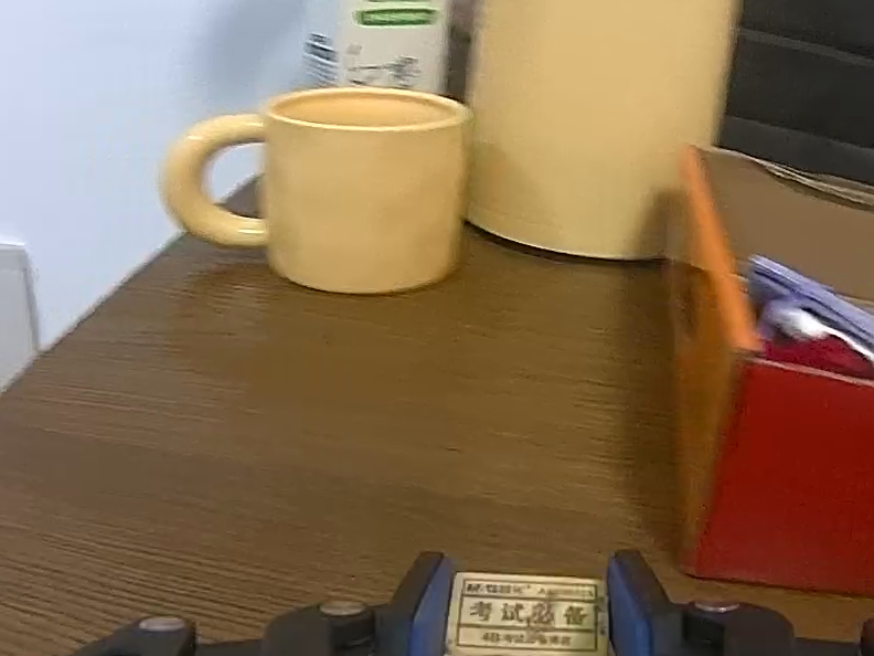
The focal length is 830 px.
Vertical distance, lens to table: 15 cm
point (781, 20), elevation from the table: 13 cm
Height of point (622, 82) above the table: 9 cm
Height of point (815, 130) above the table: 6 cm
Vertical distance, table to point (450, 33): 10 cm
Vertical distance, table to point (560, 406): 0 cm
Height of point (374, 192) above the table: 5 cm
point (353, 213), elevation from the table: 4 cm
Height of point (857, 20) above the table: 14 cm
